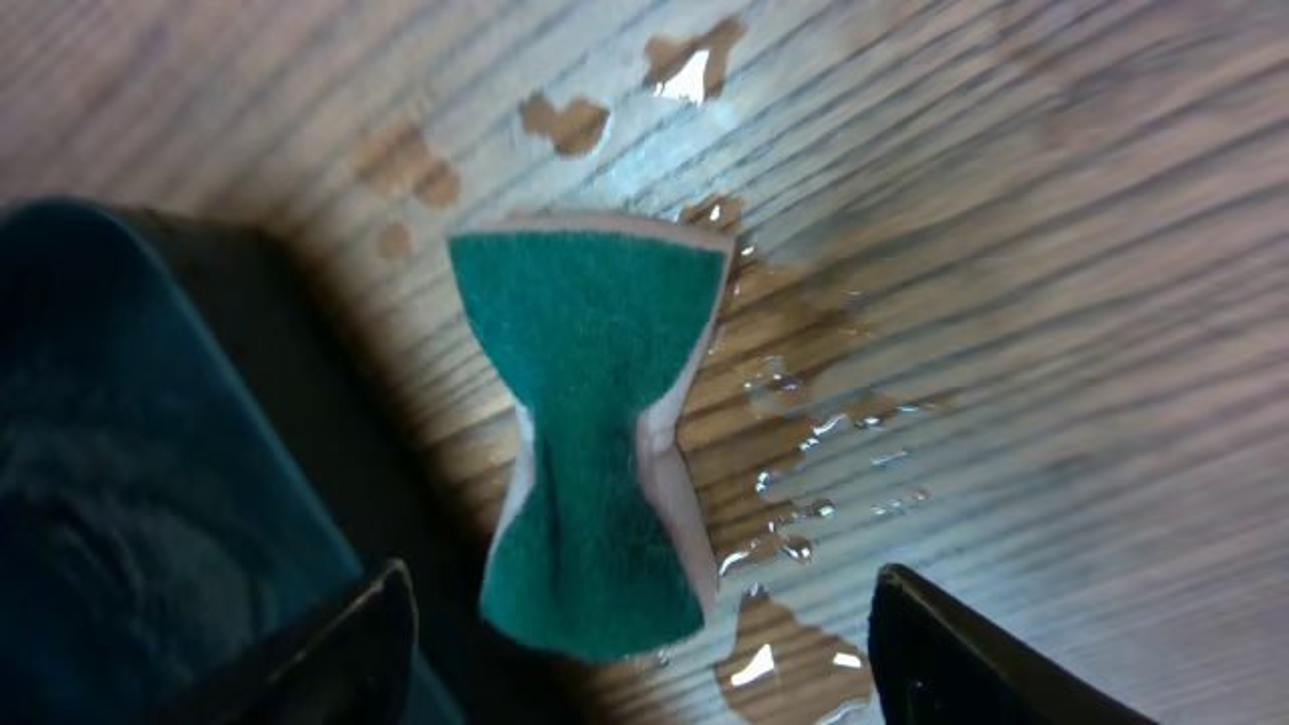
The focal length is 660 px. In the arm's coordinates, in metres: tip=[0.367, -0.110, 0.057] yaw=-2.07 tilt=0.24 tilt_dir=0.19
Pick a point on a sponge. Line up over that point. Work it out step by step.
Sponge: pixel (589, 288)
Going straight down, the gripper lands at: (679, 446)
Error right in the picture ~ -0.015 m
Error up in the picture ~ 0.040 m
Picture right, in the arm's axes = (cos(yaw), sin(yaw)) = (cos(-2.07), sin(-2.07)) = (-0.479, -0.878)
Picture up, in the arm's axes = (-sin(yaw), cos(yaw)) = (0.878, -0.479)
Move = error right * picture right + error up * picture up = -0.015 * (-0.479, -0.878) + 0.040 * (0.878, -0.479) = (0.042, -0.006) m
New position = tip + move = (0.367, -0.110) + (0.042, -0.006) = (0.409, -0.116) m
Length of the move = sqrt(0.042**2 + (-0.006)**2) = 0.042 m
Lined up already (within 0.02 m)? 0.042 >= 0.02, so no
